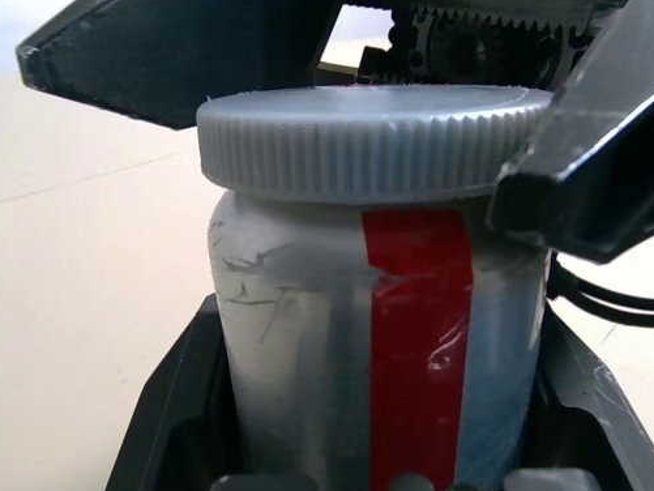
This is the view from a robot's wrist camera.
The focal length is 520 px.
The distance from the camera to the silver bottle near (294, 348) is 7.4 centimetres.
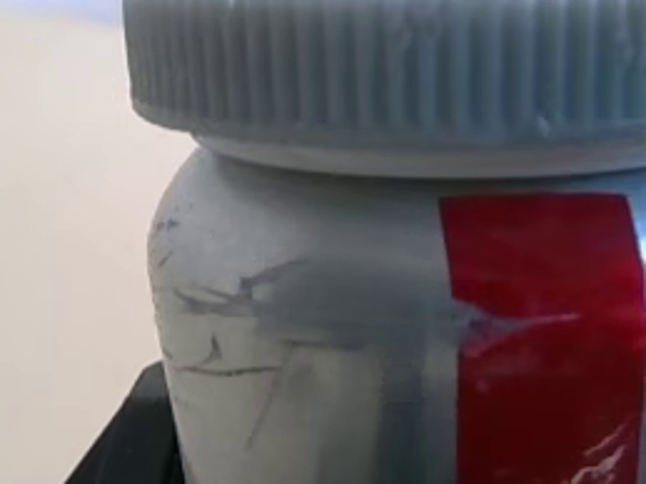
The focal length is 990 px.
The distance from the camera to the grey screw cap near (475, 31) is 6.2 centimetres.
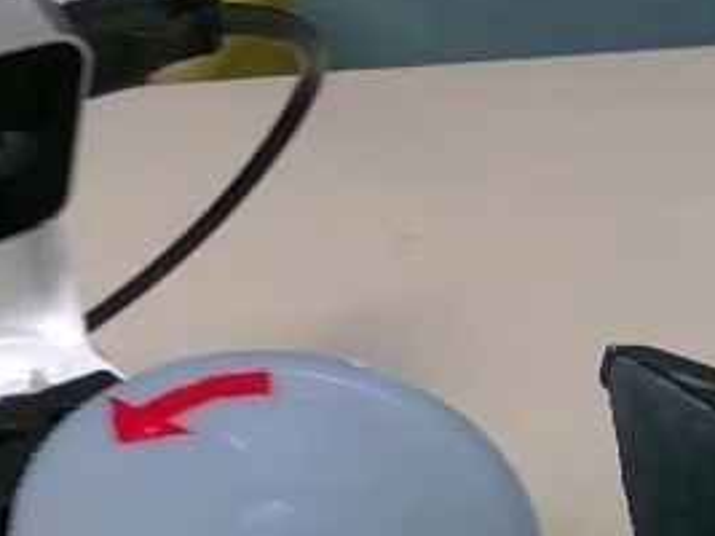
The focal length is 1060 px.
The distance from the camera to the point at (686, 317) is 44.3 centimetres.
